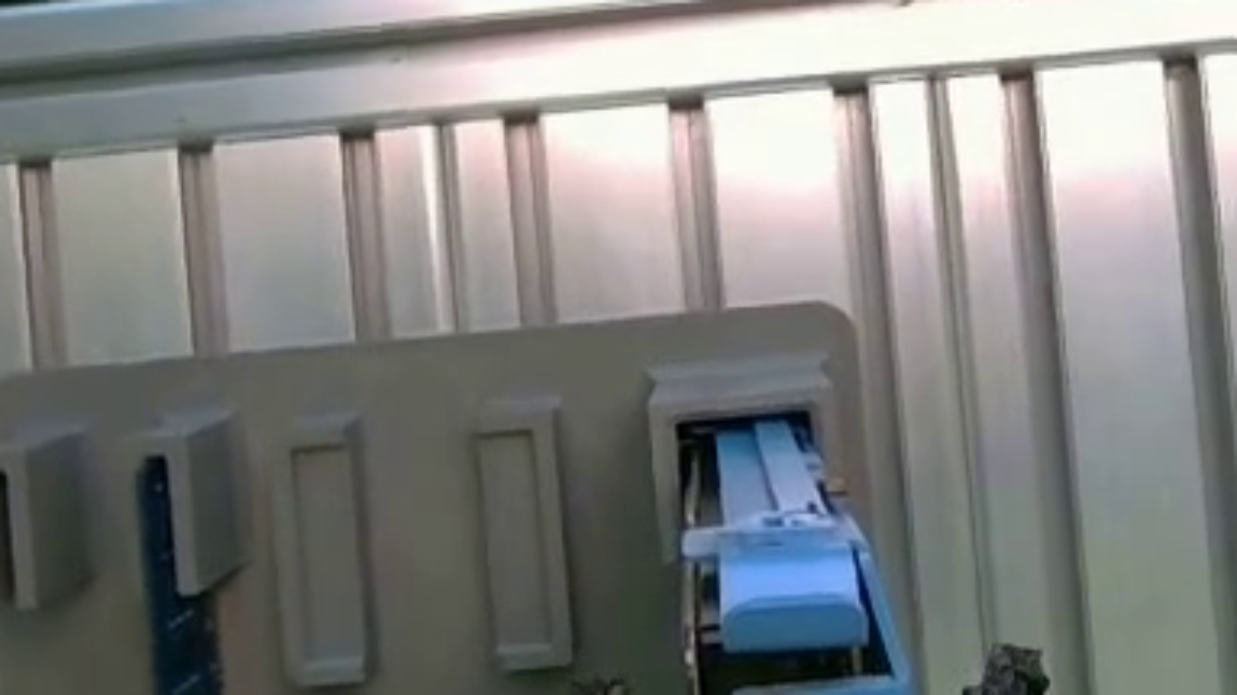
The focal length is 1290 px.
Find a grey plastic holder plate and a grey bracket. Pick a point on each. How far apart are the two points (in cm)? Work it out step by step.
Grey plastic holder plate: pixel (440, 541), depth: about 29.5 cm
Grey bracket: pixel (30, 476), depth: about 27.7 cm
Gap in the image plane: about 8.8 cm
Depth gap = 29.5 - 27.7 = 1.8 cm
Distance = sqrt(gap in the image plane^2 + depth gap^2) = sqrt(8.8^2 + 1.8^2) = 9.0 cm
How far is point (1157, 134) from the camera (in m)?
0.307
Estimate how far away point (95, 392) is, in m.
0.299
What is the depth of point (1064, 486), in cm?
30.5
